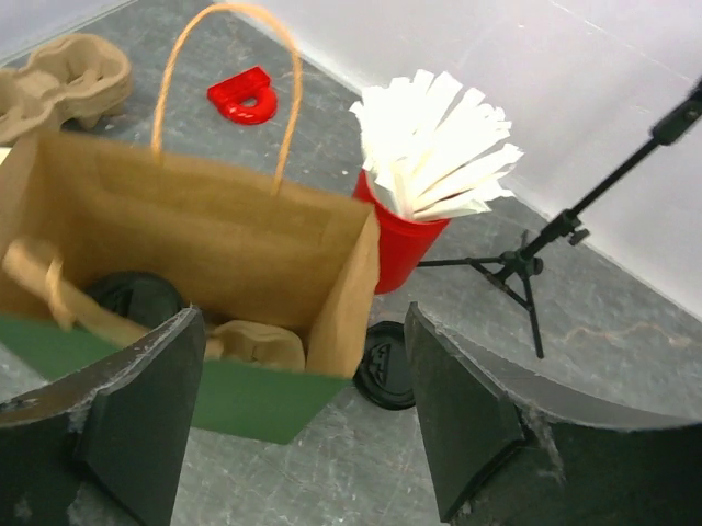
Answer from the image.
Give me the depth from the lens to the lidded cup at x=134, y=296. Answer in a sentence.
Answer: Along the camera's viewing axis, the lidded cup at x=134, y=296 is 14.6 inches out.
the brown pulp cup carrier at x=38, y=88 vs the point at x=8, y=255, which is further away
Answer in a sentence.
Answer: Of the brown pulp cup carrier at x=38, y=88 and the point at x=8, y=255, the one farther from the camera is the brown pulp cup carrier at x=38, y=88.
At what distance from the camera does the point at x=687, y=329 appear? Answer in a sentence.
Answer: Measured from the camera, the point at x=687, y=329 is 26.9 inches away.
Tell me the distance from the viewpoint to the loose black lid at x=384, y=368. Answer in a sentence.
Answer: As far as I can tell, the loose black lid at x=384, y=368 is 20.2 inches from the camera.
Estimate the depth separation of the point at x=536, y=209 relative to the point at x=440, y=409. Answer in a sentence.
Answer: The point at x=536, y=209 is farther from the camera than the point at x=440, y=409 by 24.3 inches.
